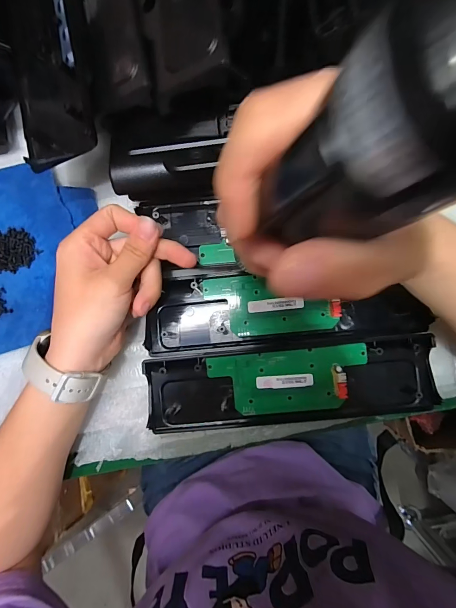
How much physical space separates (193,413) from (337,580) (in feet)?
0.512

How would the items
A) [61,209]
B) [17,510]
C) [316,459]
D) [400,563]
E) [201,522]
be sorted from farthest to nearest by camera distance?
[316,459]
[201,522]
[61,209]
[17,510]
[400,563]

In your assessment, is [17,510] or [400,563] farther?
[17,510]

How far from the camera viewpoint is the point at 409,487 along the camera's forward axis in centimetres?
100.3

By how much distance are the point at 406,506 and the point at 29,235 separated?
1222mm

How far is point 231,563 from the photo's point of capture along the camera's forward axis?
0.270 meters

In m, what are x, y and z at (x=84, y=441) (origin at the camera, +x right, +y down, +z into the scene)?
(-0.134, 0.129, 0.306)

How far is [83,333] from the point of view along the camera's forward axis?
21.9cm

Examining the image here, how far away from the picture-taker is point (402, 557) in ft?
0.780

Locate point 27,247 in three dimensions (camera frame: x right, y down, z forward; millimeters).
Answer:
(-191, -54, 310)

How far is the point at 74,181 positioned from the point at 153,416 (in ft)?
0.784

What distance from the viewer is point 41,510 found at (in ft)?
0.898

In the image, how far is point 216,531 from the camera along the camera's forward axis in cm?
31.0

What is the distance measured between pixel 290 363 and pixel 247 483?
7.64 inches

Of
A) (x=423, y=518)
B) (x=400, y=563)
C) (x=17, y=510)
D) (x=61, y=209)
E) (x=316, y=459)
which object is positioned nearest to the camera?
(x=400, y=563)

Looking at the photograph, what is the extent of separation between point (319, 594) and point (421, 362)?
0.629 feet

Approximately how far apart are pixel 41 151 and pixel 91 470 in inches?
10.98

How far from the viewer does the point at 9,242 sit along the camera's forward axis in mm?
311

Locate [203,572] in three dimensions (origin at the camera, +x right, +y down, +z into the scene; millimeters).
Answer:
(-20, 217, 264)

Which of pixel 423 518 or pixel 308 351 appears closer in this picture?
pixel 308 351

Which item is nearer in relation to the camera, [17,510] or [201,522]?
[17,510]

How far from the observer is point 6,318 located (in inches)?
12.13

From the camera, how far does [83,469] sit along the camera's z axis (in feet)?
0.996
